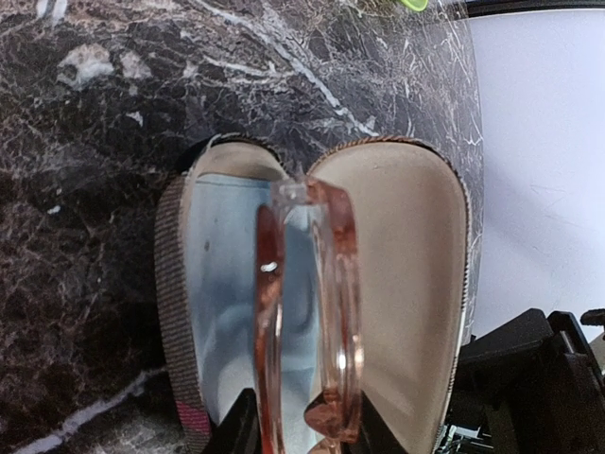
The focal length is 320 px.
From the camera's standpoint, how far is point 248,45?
0.112 m

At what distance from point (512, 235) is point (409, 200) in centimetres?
59.6

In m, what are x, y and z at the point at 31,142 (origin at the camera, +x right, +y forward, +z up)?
(-0.067, 0.062, 0.022)

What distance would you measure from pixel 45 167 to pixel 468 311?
23.11 inches

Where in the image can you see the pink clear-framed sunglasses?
(336, 313)

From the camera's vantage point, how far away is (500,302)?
562 mm

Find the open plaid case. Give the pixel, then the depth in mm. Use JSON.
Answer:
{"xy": [406, 285], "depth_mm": 96}

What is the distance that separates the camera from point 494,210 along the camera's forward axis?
0.563m

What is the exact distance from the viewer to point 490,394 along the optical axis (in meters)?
0.139

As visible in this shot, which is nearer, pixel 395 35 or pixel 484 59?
pixel 395 35

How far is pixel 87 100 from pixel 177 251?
4.9 cm

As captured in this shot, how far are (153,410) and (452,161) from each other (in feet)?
1.183

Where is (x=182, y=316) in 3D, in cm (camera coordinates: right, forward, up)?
(-2.8, 7.8, -2.3)

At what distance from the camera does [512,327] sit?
124mm

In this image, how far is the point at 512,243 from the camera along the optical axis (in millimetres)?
540

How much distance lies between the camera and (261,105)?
120mm

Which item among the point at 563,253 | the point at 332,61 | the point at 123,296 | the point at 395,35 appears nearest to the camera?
the point at 123,296

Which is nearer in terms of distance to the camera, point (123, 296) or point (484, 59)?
point (123, 296)

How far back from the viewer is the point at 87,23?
67 mm
